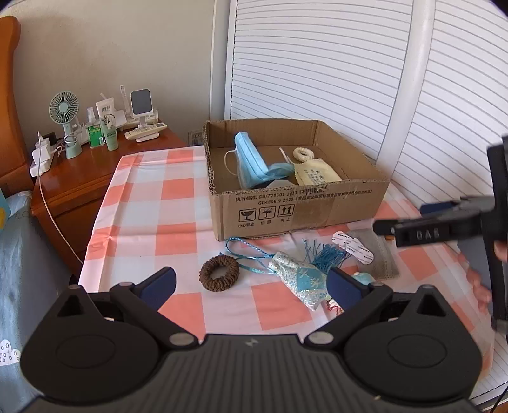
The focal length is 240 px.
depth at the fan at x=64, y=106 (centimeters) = 48.8
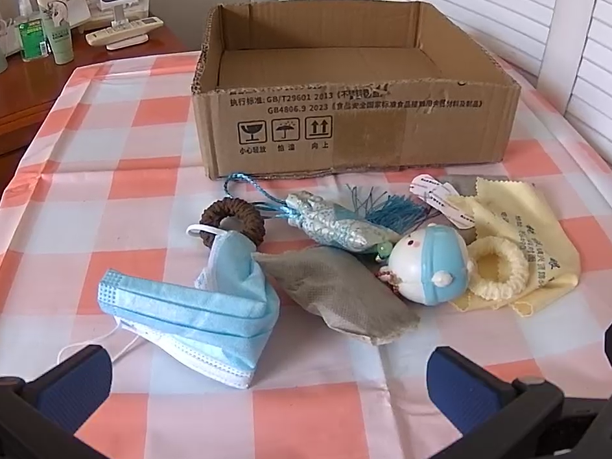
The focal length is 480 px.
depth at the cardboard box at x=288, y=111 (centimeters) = 33.9
